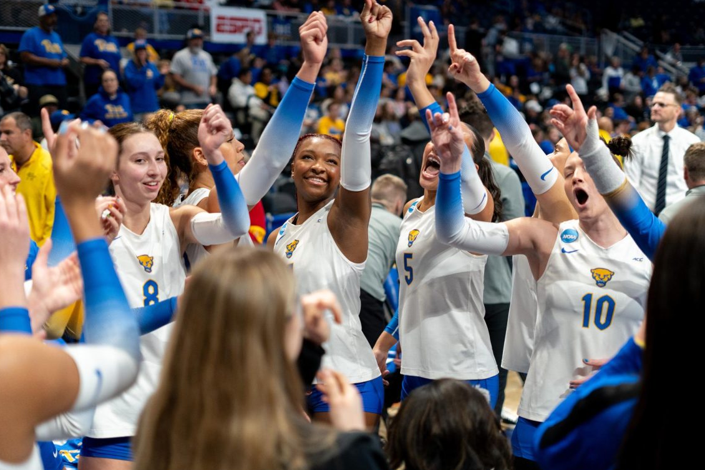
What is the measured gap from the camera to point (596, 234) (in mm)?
2846

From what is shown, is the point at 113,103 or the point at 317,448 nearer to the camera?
the point at 317,448

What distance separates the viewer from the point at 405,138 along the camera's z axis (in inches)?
387

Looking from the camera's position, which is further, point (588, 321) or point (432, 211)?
point (432, 211)

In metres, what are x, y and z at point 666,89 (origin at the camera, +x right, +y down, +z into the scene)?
(2.97, -1.38, 7.45)

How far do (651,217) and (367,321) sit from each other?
2832 mm

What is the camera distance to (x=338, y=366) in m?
3.01

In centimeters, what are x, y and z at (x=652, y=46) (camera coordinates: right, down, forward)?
(873, -549, 2294)

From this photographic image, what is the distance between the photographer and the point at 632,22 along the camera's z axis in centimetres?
2454

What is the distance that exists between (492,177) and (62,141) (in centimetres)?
249

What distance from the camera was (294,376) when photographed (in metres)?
1.43

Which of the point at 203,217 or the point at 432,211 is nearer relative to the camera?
the point at 203,217

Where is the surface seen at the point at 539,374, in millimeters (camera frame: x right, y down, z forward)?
(672, 500, 2828)

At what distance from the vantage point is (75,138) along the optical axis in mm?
1629

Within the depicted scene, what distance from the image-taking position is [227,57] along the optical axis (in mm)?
15039

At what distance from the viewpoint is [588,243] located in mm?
2829

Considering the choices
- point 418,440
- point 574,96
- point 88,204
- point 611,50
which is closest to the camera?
point 88,204

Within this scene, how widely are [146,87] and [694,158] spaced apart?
314 inches

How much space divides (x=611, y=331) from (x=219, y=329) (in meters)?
1.74

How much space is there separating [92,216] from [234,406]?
54cm

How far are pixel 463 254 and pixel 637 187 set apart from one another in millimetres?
4632

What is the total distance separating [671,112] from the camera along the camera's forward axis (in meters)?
7.00

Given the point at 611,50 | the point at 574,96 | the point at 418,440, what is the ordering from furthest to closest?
the point at 611,50 → the point at 574,96 → the point at 418,440
